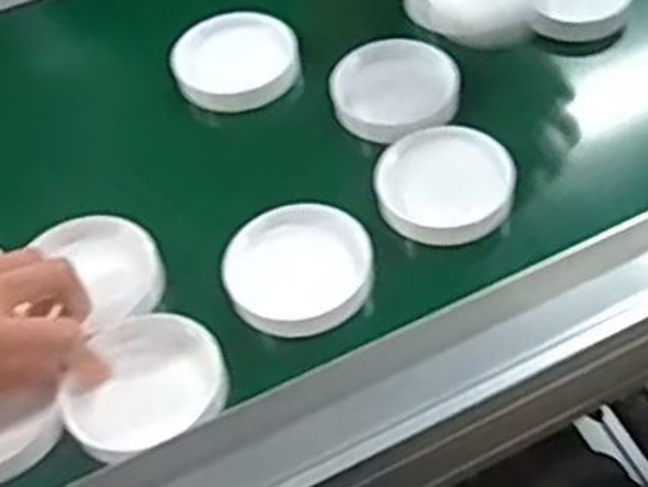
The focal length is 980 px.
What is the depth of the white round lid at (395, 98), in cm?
62.8
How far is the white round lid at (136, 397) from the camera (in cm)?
49.8
